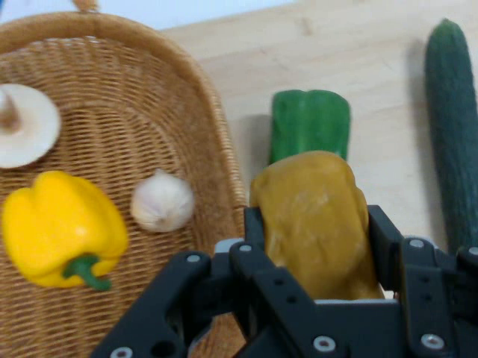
> Quick one: depth of the pale mushroom in mm?
376 mm
> What distance is the garlic bulb at column 161, row 208 from the camera at in mm?
337 mm
> Could you tell me the width of the garlic bulb at column 161, row 208 in mm?
47 mm
> Give the depth of the yellow bell pepper at column 65, row 235 relative to the camera. In mm, please.
304 mm
